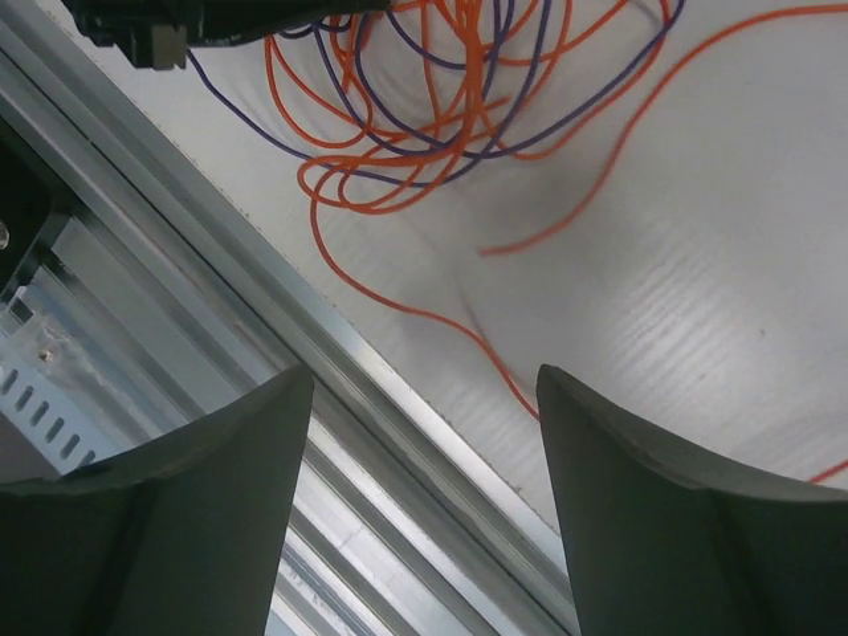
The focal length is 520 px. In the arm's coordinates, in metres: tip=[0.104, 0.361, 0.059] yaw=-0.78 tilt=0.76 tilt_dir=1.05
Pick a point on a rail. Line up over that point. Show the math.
Rail: at (200, 305)
Going straight down, the gripper lands at: (456, 341)
Offset right in the image ≈ -0.108 m
Offset up in the image ≈ 0.011 m
Image right, in the arm's axes = (cos(yaw), sin(yaw)) = (cos(-0.78), sin(-0.78)) = (0.711, -0.703)
Image up, in the arm's axes = (-sin(yaw), cos(yaw)) = (0.703, 0.711)
Move = offset right · image right + offset up · image up = -0.108 · (0.711, -0.703) + 0.011 · (0.703, 0.711) = (-0.069, 0.084) m
Target = tip + move = (0.104, 0.361) + (-0.069, 0.084) = (0.035, 0.445) m
Distance to move = √((-0.069)² + 0.084²) = 0.109 m
Lined up to begin with (within 0.02 m)? 0.109 ≥ 0.02, so no
